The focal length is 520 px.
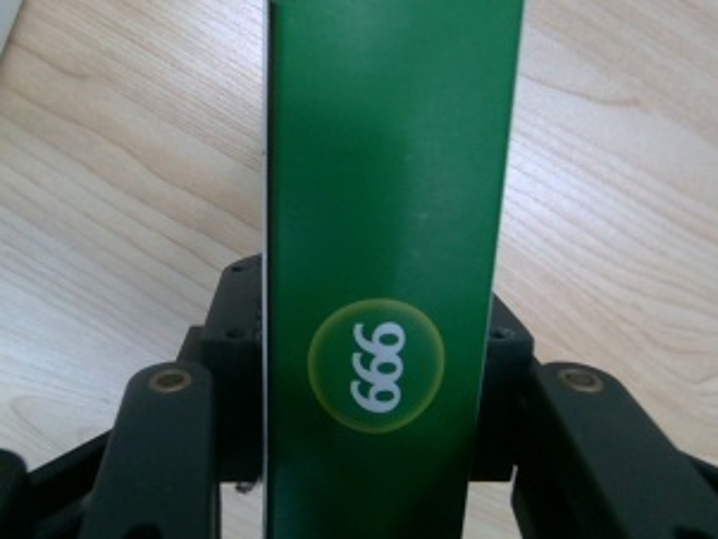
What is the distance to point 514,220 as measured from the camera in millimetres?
212

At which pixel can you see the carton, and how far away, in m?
(387,163), 0.063 m

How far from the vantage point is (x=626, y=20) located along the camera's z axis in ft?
0.664

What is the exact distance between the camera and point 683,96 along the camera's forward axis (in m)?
0.212

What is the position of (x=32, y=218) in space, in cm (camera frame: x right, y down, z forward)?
(-12.3, -1.9, 18.3)

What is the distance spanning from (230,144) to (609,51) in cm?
14.6

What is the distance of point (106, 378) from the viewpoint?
199mm

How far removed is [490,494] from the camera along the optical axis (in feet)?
0.777

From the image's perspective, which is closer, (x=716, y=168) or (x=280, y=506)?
(x=280, y=506)

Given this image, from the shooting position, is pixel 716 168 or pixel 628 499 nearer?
pixel 628 499

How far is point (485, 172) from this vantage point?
65 millimetres

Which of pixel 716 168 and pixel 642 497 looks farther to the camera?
pixel 716 168

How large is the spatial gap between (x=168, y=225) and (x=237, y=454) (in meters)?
0.132

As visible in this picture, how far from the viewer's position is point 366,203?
6.4 centimetres

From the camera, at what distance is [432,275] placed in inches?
2.64

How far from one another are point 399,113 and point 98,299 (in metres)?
0.171

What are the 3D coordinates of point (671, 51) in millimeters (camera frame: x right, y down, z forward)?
(117, -82, 208)

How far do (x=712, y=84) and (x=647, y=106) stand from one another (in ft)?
0.084
